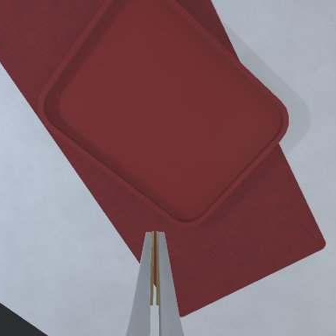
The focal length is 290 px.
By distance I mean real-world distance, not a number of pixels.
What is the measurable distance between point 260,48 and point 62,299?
507 mm

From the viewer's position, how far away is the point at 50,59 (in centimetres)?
38.4

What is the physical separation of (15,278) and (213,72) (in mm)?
459

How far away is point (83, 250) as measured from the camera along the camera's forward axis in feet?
1.525

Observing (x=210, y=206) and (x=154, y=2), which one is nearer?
(x=154, y=2)

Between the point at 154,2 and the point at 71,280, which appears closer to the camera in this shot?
the point at 154,2

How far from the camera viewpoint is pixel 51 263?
0.469 m

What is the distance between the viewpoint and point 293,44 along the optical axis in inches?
15.49

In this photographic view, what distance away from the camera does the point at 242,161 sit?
0.431m

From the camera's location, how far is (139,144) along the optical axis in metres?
0.418

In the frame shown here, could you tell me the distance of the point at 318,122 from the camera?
424mm

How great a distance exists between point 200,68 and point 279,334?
0.487m

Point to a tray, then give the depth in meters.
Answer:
[162,108], 0.405 meters

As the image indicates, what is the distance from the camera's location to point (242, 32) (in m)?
0.387

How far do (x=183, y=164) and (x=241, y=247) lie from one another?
0.575ft

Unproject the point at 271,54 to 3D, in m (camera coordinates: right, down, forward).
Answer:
(0.141, -0.156, 0.396)

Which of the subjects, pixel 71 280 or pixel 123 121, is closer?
pixel 123 121

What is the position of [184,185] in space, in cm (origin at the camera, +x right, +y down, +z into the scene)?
(2.5, 2.7, 43.8)
